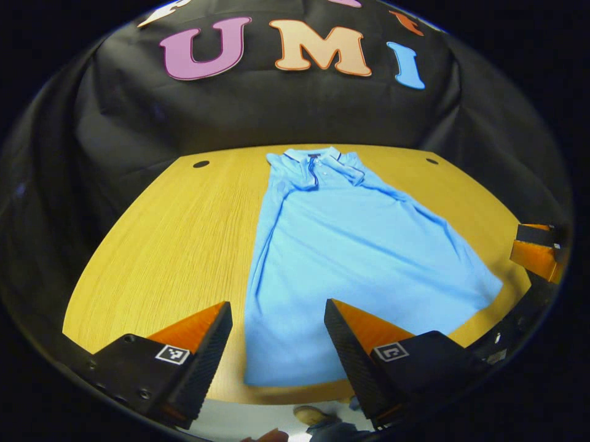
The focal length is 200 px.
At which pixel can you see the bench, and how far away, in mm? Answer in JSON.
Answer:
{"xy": [161, 245], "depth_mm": 267}

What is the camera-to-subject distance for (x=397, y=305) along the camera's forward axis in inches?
7.49

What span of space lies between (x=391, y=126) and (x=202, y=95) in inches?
27.23

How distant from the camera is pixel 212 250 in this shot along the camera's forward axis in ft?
0.864

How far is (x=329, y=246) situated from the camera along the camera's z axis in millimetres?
270

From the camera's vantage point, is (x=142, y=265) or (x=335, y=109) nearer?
(x=142, y=265)

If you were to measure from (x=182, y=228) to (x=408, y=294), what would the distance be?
14.36 inches

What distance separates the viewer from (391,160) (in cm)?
55.7

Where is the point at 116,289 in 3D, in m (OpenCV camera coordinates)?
(-0.267, 0.118, 0.186)

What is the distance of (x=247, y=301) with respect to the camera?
20.1cm

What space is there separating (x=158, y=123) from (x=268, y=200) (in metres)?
0.570

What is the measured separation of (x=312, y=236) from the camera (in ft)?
0.941

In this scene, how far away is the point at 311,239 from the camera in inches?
11.06

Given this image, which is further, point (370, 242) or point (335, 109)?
point (335, 109)

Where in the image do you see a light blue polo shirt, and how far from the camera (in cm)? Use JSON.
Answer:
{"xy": [351, 258], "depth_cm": 25.1}

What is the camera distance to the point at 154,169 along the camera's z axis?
0.590 metres

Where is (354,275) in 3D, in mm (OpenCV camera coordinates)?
(76, 76, 230)

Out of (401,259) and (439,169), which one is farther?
(439,169)
